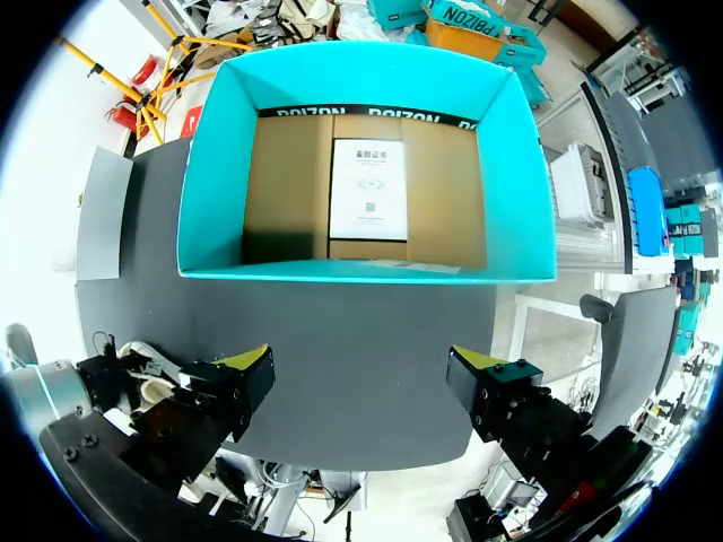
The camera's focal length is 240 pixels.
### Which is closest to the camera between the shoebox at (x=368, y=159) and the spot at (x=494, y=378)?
The closer one is the spot at (x=494, y=378).

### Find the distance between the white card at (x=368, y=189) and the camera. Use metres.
Roughly 0.347 metres.

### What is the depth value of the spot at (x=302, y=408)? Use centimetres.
35.3 centimetres.

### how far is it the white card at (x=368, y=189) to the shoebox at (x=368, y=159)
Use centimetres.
I get 5.0 centimetres.

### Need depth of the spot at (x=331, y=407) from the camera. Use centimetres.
About 35.4 centimetres from the camera.

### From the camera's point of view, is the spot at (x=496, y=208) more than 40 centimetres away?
No.

